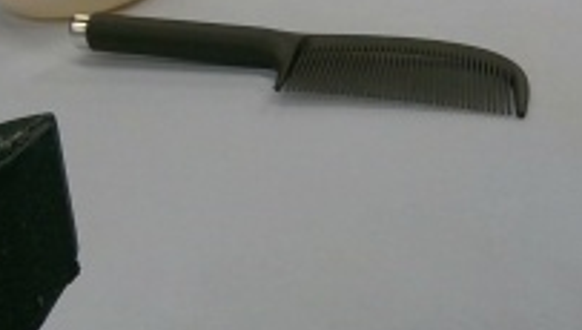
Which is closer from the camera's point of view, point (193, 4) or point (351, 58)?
point (351, 58)

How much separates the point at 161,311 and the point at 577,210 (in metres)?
0.132

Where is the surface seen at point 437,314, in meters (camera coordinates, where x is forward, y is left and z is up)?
(0.169, -0.040, -0.041)

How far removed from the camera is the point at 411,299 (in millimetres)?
174

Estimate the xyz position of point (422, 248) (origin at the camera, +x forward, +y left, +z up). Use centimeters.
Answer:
(19.0, -4.1, -2.5)

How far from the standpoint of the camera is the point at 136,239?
0.206 meters

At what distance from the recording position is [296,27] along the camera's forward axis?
0.333m

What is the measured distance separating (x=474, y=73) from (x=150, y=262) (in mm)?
156

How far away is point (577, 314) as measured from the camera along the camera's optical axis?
0.163 metres

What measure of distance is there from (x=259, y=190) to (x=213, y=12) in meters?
0.168

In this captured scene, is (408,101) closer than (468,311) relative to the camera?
No

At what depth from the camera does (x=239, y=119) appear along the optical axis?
261 millimetres

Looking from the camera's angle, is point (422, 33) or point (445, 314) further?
point (422, 33)

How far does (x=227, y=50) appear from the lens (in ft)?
0.947

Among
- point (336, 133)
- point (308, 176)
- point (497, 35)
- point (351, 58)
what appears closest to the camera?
point (308, 176)

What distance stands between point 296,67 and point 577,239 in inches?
5.56

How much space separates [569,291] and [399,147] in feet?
0.276

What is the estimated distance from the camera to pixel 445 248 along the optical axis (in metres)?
0.189

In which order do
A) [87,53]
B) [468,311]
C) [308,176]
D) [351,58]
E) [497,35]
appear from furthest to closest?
[87,53], [497,35], [351,58], [308,176], [468,311]

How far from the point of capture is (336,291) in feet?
0.590

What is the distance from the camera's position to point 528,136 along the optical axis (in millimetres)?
231

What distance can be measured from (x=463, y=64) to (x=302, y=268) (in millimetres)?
130

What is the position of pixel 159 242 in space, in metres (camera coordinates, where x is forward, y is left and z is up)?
(0.204, 0.042, -0.025)
